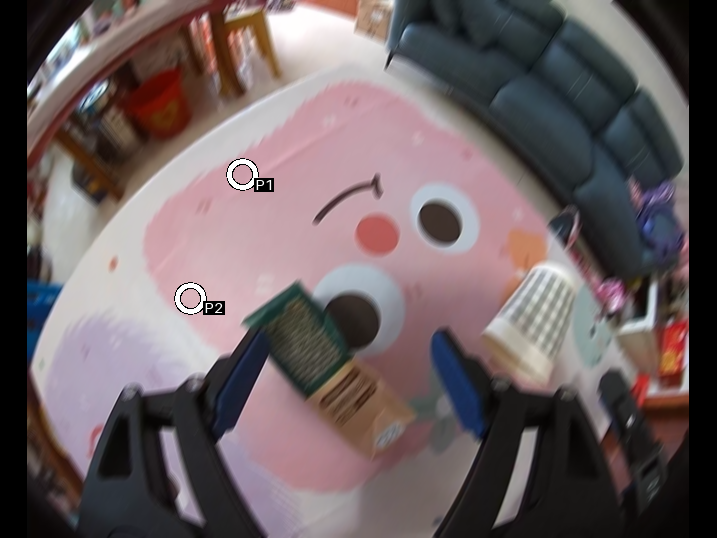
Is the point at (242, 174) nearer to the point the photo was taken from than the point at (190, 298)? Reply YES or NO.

NO

